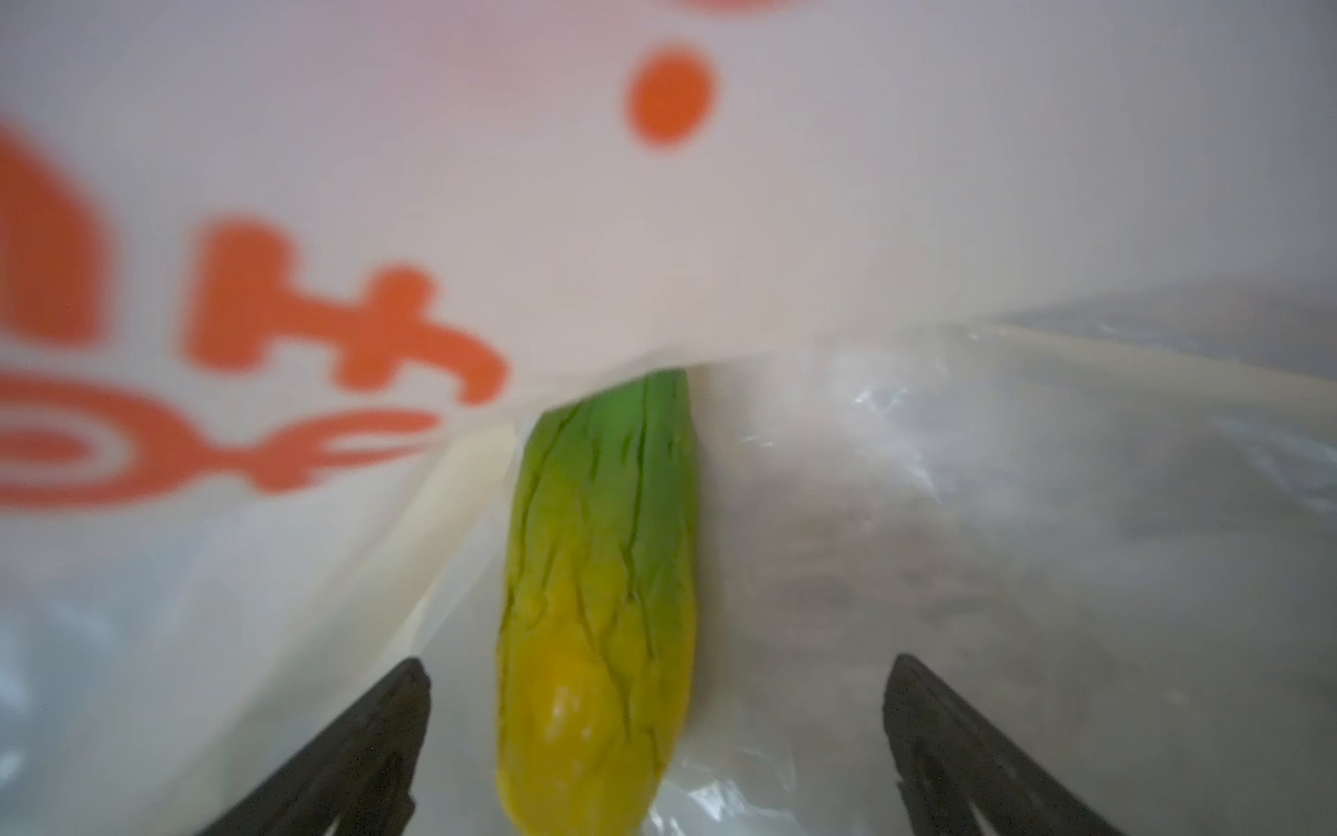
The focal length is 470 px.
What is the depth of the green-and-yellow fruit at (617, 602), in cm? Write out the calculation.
True span ≈ 4.8 cm
Edge pixels: (505, 601), (697, 603)
Span in pixels = sqrt((697 - 505)^2 + (603 - 601)^2) = 192 px
Distance = focal length * true span / span in pixels = 470 * 4.8 / 192 = 11.8 cm
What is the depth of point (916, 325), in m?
0.132
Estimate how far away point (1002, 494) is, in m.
0.113
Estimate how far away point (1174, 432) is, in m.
0.102
